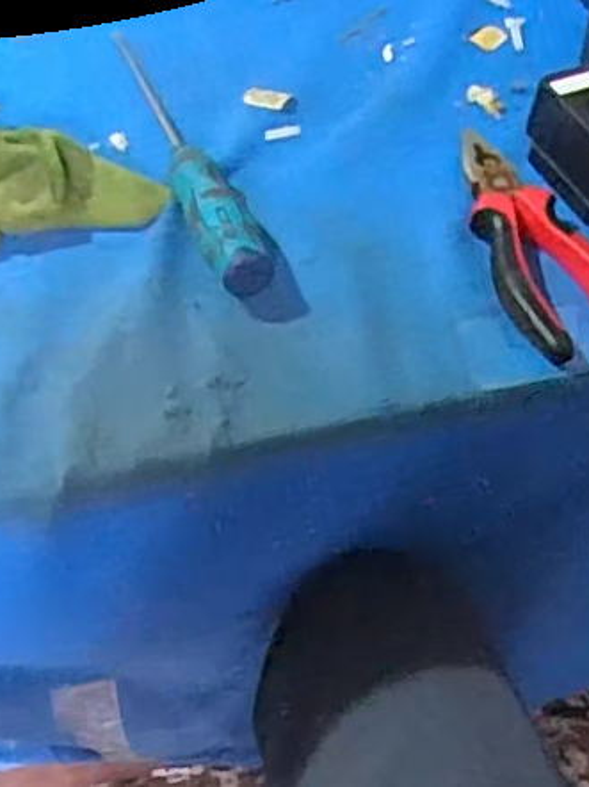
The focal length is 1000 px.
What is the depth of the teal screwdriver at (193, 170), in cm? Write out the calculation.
Edge pixels: (115, 41), (273, 280)
Real size parallel to the image plane ≈ 15.5 cm
Size in the image = √((273 - 115)² + (280 - 41)²) = 287 px
Distance = focal length · real size / size in the image = 1000 · 15.5 / 287 = 54.0 cm
